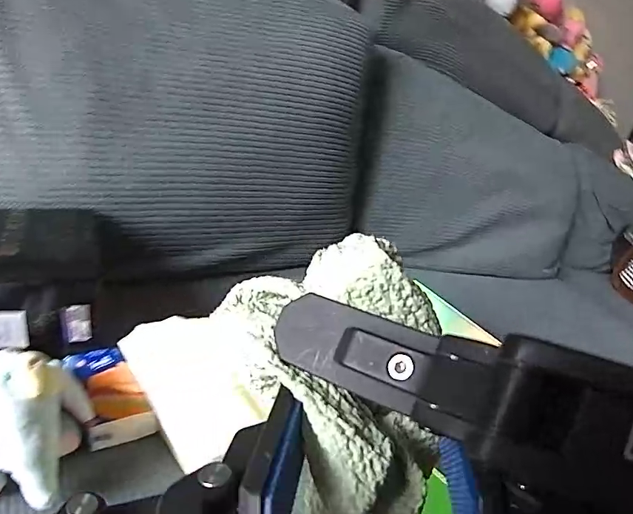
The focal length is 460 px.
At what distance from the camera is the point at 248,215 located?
0.499 m

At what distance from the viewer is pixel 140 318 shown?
40.6 cm

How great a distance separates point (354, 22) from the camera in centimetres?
52.8

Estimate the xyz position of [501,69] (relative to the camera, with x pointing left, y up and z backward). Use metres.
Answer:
(-0.395, 0.423, -0.886)

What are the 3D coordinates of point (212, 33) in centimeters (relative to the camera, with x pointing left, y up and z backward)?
(11.4, 23.1, -42.5)

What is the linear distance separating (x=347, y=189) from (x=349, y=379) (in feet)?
1.753

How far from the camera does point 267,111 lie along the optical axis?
47.4cm

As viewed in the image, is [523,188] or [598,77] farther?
[598,77]

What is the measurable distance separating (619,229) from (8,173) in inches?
59.87

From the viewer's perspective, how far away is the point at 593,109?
1263mm

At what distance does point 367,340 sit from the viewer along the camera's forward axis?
0.293 feet

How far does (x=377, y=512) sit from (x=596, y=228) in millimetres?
1291

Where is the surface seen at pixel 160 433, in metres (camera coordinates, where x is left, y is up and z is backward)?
(0.116, -0.123, -0.296)

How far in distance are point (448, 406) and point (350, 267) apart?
0.195ft

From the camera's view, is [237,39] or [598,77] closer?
[237,39]

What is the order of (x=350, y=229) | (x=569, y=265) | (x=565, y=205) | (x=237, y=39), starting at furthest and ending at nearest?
(x=569, y=265) > (x=565, y=205) > (x=350, y=229) > (x=237, y=39)

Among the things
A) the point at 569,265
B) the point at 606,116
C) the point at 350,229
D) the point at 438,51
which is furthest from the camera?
the point at 606,116

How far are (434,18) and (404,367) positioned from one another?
0.822 meters

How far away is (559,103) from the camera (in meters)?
1.078

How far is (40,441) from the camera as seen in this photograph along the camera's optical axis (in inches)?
7.36

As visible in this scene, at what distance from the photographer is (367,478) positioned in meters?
0.101

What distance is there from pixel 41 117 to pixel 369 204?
0.467 metres

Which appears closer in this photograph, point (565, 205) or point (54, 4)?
point (54, 4)
